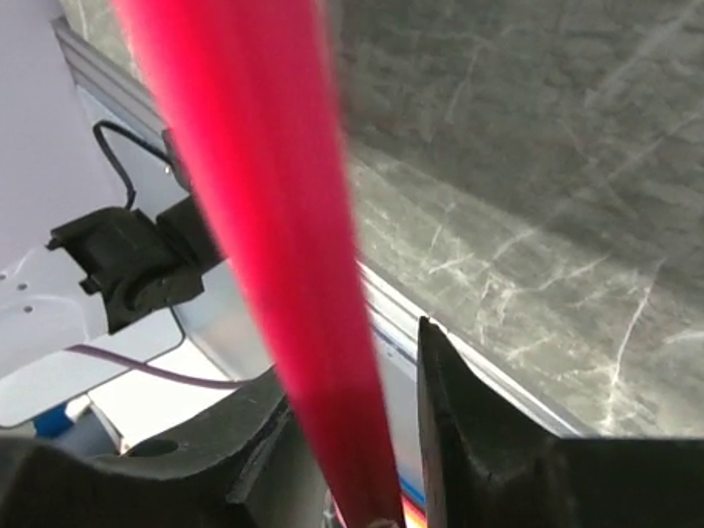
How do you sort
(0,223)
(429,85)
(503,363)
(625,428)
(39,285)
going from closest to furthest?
(429,85) < (625,428) < (503,363) < (39,285) < (0,223)

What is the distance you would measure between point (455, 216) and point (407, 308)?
11.9 cm

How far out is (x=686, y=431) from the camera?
0.30m

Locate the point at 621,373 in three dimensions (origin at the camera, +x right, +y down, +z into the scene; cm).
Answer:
(14.0, 5.7, 30.7)

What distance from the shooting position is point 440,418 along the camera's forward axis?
0.287 feet

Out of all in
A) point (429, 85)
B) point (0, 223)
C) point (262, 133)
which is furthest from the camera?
point (0, 223)

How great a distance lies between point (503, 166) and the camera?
286 millimetres

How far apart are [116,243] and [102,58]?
23.2 cm

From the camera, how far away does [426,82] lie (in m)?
0.29

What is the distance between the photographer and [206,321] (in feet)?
3.02

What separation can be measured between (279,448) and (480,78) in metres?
0.22

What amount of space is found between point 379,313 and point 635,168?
0.27 m

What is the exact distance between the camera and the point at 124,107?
62.6 centimetres

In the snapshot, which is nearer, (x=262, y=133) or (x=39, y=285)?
(x=262, y=133)

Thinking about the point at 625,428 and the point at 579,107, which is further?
the point at 625,428

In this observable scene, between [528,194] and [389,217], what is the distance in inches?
4.68

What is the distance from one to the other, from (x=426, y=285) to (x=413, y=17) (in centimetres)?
18.0

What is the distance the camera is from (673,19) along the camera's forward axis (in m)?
0.19

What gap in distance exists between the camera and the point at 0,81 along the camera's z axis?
639 millimetres

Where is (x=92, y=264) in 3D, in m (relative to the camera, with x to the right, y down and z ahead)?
(-0.189, 0.000, 0.459)

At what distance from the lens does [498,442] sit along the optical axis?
7.6 cm

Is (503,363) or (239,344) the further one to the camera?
(239,344)

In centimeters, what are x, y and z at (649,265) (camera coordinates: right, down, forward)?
(12.9, 0.1, 25.5)
